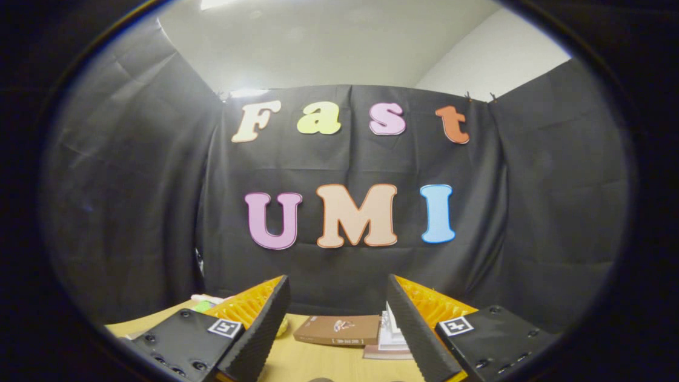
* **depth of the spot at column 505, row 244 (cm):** 72.0
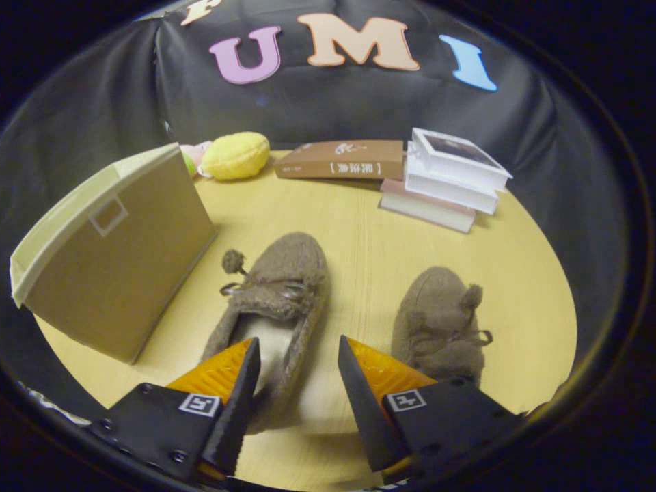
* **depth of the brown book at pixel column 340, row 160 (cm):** 40.3
